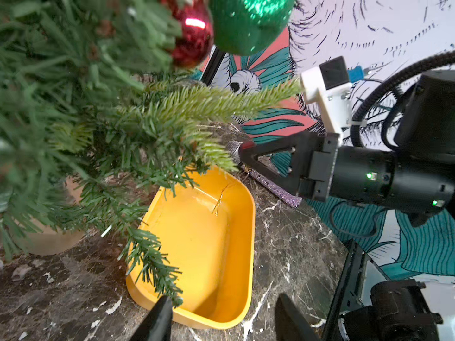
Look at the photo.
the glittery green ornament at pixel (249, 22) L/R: right
